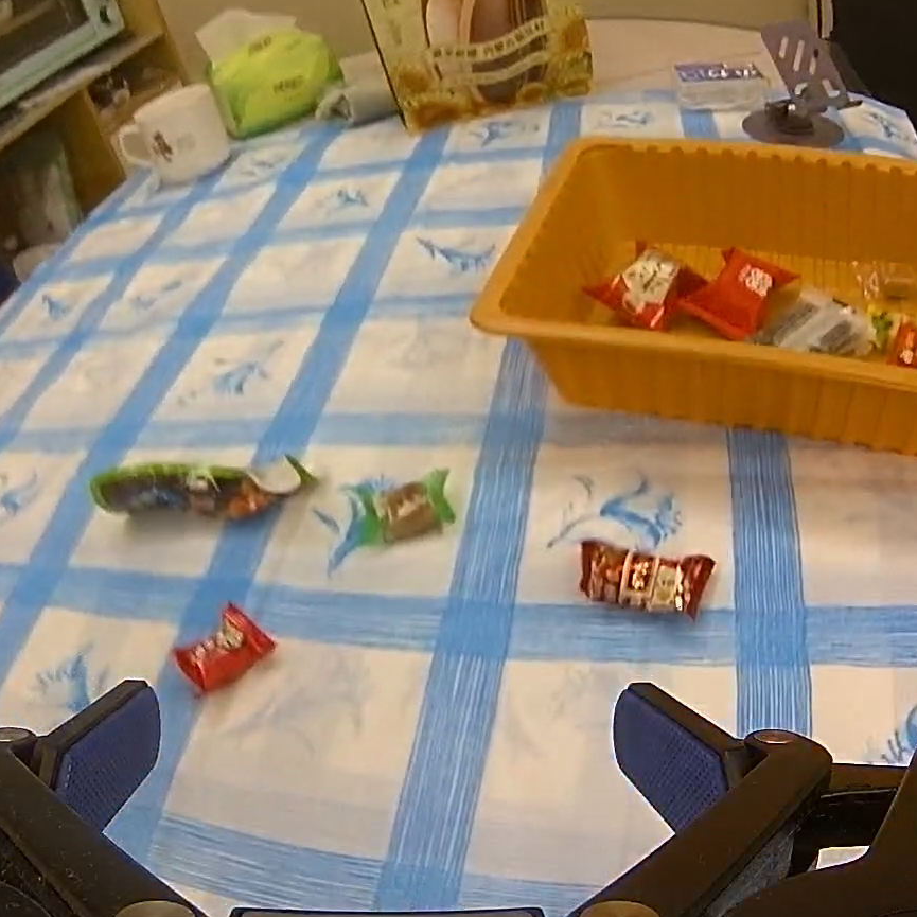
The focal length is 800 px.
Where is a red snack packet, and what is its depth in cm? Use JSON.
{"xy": [237, 641], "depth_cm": 31.9}
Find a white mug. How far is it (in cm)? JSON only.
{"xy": [178, 135], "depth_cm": 71.2}
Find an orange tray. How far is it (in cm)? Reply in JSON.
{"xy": [814, 211], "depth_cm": 40.3}
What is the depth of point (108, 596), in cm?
38.0
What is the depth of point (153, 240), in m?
0.672
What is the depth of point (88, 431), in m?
0.483
